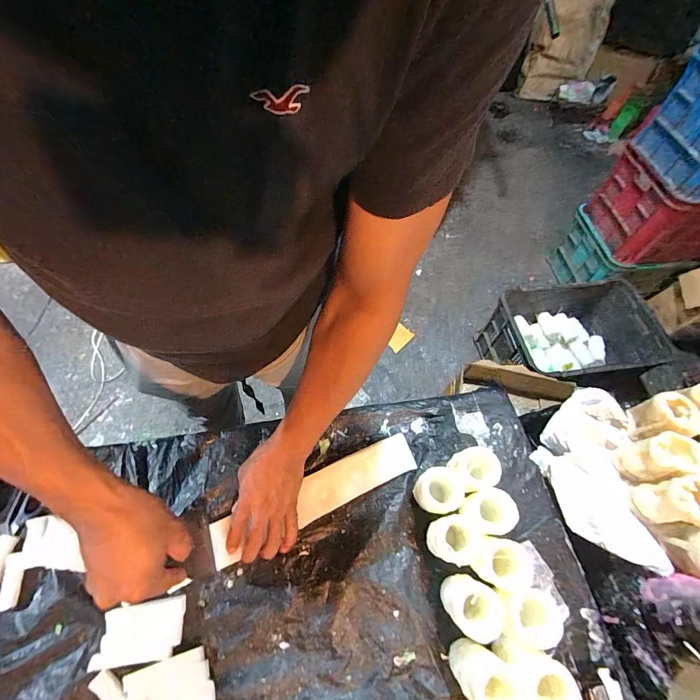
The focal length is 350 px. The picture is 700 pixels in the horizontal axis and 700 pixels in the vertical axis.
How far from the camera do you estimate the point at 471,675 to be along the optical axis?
37.9cm

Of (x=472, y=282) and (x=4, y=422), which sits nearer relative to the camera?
(x=4, y=422)

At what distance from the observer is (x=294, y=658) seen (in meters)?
0.45

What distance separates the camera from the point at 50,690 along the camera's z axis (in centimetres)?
42.4

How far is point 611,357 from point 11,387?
175.2 centimetres

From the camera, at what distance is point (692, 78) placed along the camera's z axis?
1272 millimetres

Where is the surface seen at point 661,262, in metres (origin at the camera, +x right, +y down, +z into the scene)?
(1.809, -0.508, 2.024)

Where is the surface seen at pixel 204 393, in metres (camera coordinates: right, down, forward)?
(-0.288, 0.086, 0.688)

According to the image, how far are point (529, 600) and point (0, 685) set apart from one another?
638mm

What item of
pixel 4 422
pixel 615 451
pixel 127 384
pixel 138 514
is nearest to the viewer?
pixel 4 422

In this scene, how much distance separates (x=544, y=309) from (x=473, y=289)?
1.132 ft

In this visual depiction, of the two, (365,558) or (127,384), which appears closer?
(365,558)

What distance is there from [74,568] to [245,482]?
0.26 meters

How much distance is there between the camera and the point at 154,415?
133.5cm

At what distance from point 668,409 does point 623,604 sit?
0.29m

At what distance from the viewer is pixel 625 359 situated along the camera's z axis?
1345 mm

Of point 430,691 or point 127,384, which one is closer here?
point 430,691

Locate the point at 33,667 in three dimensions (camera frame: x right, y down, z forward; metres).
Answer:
(-0.395, 0.395, 0.435)

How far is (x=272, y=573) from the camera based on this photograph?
1.590 ft

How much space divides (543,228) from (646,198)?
884 mm

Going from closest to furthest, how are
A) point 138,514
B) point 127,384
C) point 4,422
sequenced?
1. point 4,422
2. point 138,514
3. point 127,384

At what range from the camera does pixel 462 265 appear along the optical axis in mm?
1867

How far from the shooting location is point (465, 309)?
168.9 centimetres
